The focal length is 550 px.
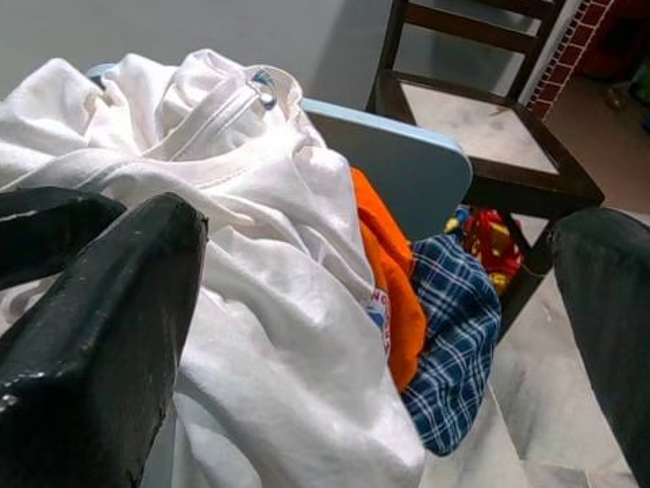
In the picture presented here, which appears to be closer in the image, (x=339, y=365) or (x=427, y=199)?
(x=339, y=365)

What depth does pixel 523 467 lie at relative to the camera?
1022 millimetres

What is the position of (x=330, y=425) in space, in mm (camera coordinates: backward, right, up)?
(-224, 2, -73)

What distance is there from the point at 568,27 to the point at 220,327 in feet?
4.16

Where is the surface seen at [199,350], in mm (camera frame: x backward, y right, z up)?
(-202, -46, -39)

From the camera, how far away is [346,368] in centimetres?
25.4

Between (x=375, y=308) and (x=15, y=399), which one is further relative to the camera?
(x=375, y=308)

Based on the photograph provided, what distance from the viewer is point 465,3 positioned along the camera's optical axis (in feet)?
3.80

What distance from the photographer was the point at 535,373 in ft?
3.94

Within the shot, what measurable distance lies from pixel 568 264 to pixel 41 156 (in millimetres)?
275

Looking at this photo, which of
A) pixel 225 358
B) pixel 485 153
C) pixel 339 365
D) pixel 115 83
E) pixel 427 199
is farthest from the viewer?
pixel 485 153

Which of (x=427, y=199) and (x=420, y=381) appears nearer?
(x=420, y=381)

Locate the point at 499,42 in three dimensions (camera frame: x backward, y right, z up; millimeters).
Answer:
(-1151, 376, 435)

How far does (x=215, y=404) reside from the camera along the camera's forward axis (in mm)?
196

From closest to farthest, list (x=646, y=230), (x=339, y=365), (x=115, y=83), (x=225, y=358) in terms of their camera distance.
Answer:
(x=646, y=230)
(x=225, y=358)
(x=339, y=365)
(x=115, y=83)

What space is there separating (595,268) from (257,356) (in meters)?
0.15

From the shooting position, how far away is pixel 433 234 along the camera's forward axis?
56.7cm

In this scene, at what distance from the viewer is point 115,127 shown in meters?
0.32

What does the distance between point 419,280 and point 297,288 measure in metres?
0.15

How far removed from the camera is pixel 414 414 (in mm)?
341

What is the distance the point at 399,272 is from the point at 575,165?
31.26 inches

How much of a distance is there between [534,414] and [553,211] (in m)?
0.43

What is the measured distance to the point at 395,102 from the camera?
1.04m
